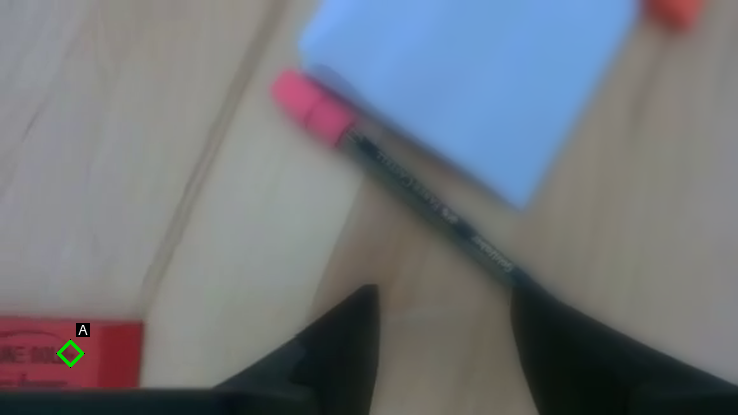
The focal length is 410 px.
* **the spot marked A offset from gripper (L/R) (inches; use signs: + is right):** -4.1
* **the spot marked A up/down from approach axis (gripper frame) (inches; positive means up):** -0.6
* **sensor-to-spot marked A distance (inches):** 4.5
